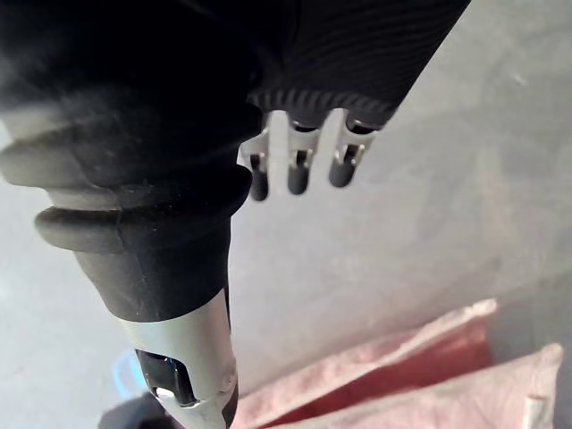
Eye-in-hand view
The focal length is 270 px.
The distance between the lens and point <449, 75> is 22.9 centimeters.
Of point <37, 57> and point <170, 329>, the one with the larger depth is point <170, 329>.
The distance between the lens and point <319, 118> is 9.5 centimeters.
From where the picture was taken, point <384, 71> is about 6.6 centimeters away.
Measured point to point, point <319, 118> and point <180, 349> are 8.4 centimeters apart.
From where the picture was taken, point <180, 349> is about 6.7 centimeters away.
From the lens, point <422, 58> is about 6.5 centimeters away.
